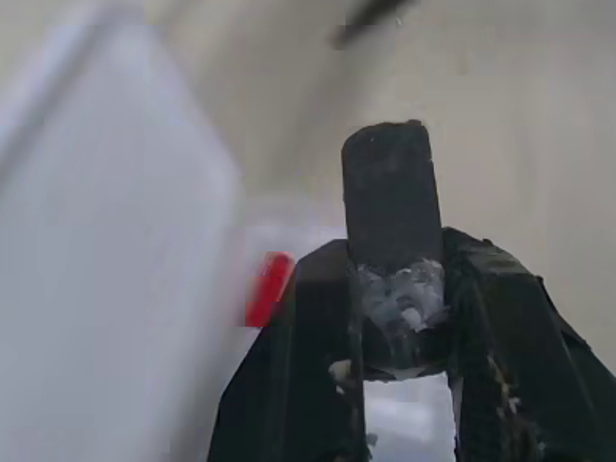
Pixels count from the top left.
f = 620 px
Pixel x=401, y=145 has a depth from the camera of 3.7 inches.
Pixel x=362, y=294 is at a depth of 3.4 inches.
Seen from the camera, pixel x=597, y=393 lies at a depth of 2.5 inches.
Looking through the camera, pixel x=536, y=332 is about 2.8 inches away.
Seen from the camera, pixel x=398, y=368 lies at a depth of 3.2 inches.
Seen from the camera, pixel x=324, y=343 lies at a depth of 2.8 inches.
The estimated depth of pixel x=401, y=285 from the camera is 3.3 inches.
